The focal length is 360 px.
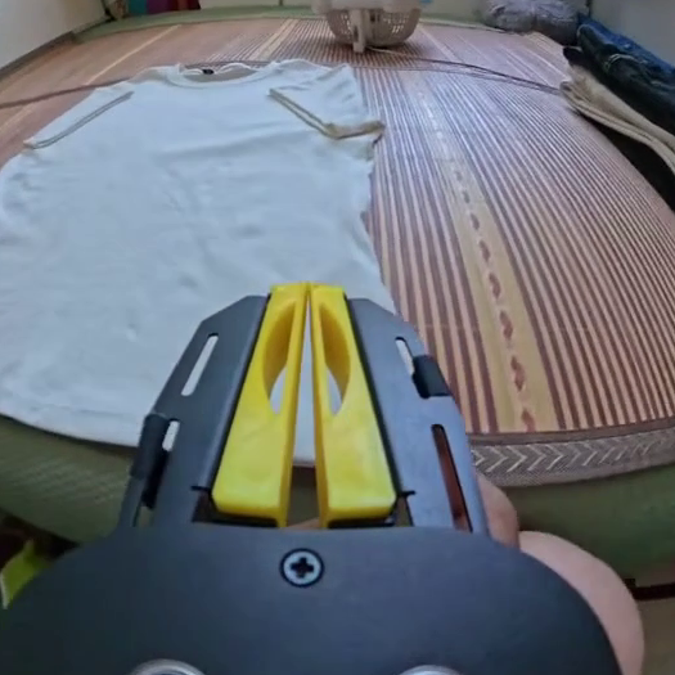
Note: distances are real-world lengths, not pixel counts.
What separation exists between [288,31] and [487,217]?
140.9 cm

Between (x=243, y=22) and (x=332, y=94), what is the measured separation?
1.327m

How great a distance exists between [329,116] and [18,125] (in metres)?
0.993

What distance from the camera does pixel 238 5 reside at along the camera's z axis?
1658mm

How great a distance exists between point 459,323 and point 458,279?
0.061 m

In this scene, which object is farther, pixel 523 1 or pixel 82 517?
pixel 523 1

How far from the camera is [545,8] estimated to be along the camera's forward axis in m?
1.351

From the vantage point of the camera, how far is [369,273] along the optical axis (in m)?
0.393

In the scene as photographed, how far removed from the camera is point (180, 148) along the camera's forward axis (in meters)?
0.545

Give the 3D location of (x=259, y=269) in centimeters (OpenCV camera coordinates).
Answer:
(-9.1, -7.8, 40.6)

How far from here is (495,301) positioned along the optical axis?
1.271 ft

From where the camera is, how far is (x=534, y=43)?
4.319 feet

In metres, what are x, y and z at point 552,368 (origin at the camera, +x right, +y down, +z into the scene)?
(0.223, 0.037, 0.342)

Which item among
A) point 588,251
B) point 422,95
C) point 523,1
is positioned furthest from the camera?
point 523,1

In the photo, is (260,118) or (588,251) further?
(260,118)

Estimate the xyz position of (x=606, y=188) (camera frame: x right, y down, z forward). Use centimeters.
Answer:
(51.1, -25.5, 53.3)

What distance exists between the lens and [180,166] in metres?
0.517

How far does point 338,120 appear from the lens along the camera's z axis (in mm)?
580

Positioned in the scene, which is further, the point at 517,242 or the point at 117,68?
the point at 117,68

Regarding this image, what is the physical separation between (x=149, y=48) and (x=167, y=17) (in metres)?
0.901

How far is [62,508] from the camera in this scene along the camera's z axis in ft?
1.001

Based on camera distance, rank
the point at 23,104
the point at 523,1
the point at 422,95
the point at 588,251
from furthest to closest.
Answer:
the point at 523,1 > the point at 23,104 > the point at 422,95 > the point at 588,251

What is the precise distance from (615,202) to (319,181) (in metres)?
0.526
